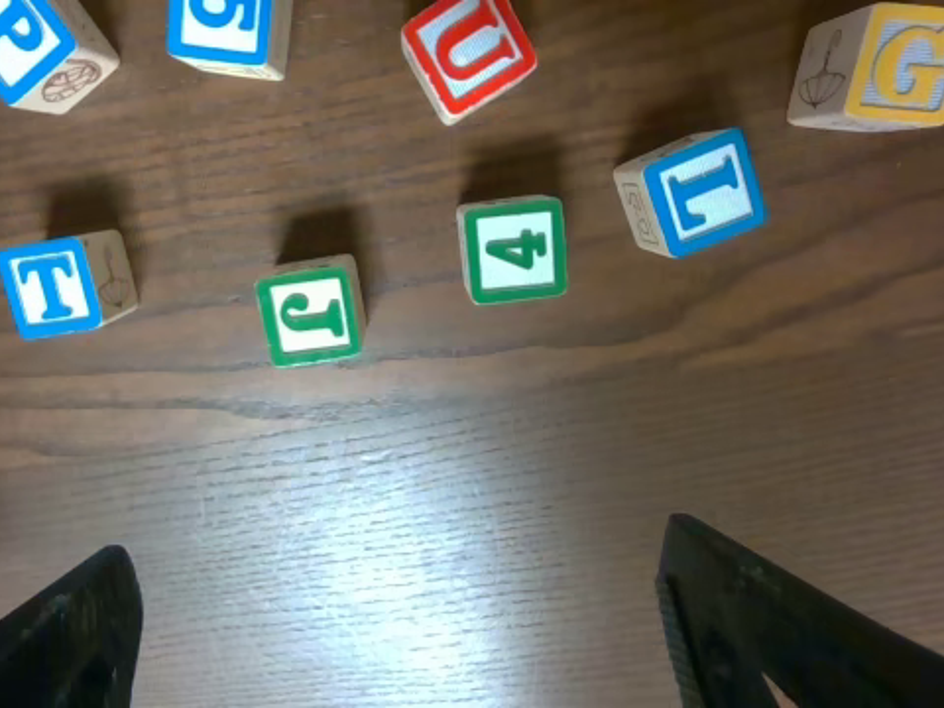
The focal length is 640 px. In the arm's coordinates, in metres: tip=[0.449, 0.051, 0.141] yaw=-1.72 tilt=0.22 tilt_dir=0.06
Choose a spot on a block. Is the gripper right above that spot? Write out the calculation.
Block: pixel (885, 58)
Where the gripper would land: (399, 361)
Error right in the image ≈ 0.136 m
Error up in the image ≈ 0.097 m
Image right, in the arm's axes = (cos(yaw), sin(yaw)) = (cos(-1.72), sin(-1.72)) = (-0.149, -0.989)
Image up, in the arm's axes = (-sin(yaw), cos(yaw)) = (0.989, -0.149)
Move = error right · image right + error up · image up = 0.136 · (-0.149, -0.989) + 0.097 · (0.989, -0.149) = (0.076, -0.149) m
Target = tip + move = (0.449, 0.051) + (0.076, -0.149) = (0.525, -0.098) m
Distance to move = √(0.076² + (-0.149)²) = 0.167 m
Lined up (within 0.02 m)? 0.167 ≥ 0.02, so no
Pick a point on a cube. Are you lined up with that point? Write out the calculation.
Cube: pixel (689, 187)
Where the gripper would land: (399, 361)
Error right in the image ≈ 0.086 m
Error up in the image ≈ 0.061 m
Image right, in the arm's axes = (cos(yaw), sin(yaw)) = (cos(-1.72), sin(-1.72)) = (-0.149, -0.989)
Image up, in the arm's axes = (-sin(yaw), cos(yaw)) = (0.989, -0.149)
Move = error right · image right + error up · image up = 0.086 · (-0.149, -0.989) + 0.061 · (0.989, -0.149) = (0.048, -0.094) m
Target = tip + move = (0.449, 0.051) + (0.048, -0.094) = (0.497, -0.043) m
Distance to move = √(0.048² + (-0.094)²) = 0.106 m
Lined up (within 0.02 m)? 0.106 ≥ 0.02, so no
